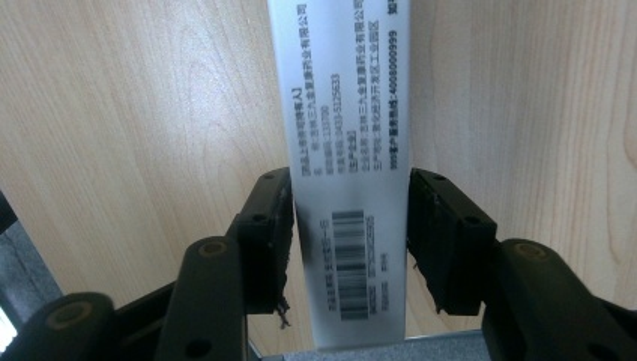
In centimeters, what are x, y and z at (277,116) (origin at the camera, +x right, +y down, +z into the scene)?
(-2.1, -3.2, 16.6)

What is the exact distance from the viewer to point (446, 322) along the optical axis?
0.23 metres

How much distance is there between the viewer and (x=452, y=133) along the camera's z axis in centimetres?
17.1

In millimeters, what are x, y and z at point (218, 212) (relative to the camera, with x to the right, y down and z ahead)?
(-57, 19, 188)

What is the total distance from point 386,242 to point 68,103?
0.17 metres

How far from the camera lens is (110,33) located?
15.0cm

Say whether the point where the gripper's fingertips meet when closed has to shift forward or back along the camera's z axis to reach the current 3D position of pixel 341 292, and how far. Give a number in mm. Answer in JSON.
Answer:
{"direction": "back", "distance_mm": 21}

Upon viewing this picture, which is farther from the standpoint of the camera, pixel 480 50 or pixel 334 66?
pixel 480 50

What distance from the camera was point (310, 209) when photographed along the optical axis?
85mm

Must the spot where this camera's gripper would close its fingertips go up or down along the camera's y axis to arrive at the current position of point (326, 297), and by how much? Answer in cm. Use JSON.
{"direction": "down", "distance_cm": 2.6}

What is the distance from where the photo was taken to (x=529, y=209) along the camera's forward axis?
19.0 centimetres

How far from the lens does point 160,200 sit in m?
0.18

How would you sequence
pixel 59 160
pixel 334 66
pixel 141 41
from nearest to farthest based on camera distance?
pixel 334 66 < pixel 141 41 < pixel 59 160

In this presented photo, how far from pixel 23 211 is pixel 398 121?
0.22 meters

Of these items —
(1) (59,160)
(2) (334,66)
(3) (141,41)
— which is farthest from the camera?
(1) (59,160)

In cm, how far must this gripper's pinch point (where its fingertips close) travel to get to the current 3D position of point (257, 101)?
7.9

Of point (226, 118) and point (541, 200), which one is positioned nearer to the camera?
point (226, 118)

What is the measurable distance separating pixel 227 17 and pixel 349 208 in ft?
0.37

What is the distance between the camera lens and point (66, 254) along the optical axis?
0.651ft

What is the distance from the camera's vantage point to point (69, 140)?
0.17 metres

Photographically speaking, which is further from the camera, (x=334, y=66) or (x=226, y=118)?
(x=226, y=118)

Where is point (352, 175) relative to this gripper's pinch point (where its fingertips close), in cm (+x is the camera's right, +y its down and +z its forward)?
(0.0, -0.8, -3.1)

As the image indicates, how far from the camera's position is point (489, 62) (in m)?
0.16

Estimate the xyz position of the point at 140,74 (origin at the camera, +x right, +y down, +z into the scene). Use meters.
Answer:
(-0.086, -0.051, 0.157)

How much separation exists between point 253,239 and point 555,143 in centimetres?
17.7

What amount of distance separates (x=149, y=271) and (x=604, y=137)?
27.3cm
